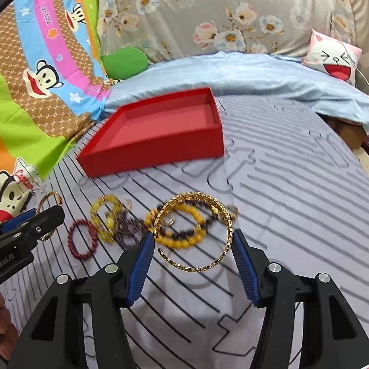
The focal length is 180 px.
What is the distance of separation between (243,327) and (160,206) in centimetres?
15.8

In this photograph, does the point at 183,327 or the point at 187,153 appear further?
the point at 187,153

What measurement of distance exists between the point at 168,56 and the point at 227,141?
1202 millimetres

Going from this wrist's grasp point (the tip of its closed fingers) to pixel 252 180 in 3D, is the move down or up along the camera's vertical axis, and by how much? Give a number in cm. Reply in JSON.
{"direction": "up", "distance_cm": 4.7}

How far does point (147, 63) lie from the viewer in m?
1.064

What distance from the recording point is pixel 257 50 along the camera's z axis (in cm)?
91.9

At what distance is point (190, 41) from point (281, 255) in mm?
1367

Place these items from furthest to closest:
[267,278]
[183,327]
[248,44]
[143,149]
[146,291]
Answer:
[248,44]
[143,149]
[146,291]
[183,327]
[267,278]

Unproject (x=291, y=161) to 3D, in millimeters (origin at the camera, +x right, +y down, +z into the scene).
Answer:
(151, -34, 216)

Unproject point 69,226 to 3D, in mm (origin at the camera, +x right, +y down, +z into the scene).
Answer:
(-177, 61, 221)

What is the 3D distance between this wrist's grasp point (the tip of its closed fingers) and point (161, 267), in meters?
0.058

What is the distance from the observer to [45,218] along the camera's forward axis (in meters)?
0.113

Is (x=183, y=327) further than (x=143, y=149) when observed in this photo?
No

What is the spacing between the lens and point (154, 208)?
212 mm

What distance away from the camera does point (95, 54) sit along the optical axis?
723 millimetres

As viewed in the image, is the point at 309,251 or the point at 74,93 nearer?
the point at 309,251

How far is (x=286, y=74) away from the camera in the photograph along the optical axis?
1.692 ft

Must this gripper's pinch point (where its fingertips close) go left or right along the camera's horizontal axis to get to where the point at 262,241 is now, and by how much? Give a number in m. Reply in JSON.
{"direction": "right", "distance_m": 0.067}

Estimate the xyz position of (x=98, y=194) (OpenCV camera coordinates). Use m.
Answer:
(-0.137, 0.014, 0.255)

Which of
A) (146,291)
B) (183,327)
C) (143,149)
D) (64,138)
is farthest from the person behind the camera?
(64,138)

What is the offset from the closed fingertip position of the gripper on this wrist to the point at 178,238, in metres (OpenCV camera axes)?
(-0.014, 0.014, 0.045)

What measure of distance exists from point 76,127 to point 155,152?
0.418 meters

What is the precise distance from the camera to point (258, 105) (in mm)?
371

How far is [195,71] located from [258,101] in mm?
436

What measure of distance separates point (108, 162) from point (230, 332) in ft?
0.892

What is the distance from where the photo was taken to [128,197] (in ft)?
0.769

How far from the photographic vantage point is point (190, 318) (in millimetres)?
116
